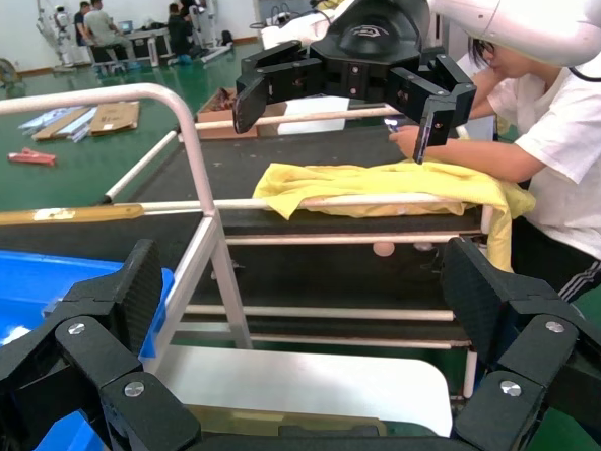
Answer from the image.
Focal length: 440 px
The 3D distance between the point at [60, 173] and the person located at [596, 153] comes to 4.12 metres.
The distance from the camera to the person located at [596, 153] is 0.97 metres.
Depth comparison of the point at [176, 9] and the point at [366, 304]: the farther is the point at [176, 9].
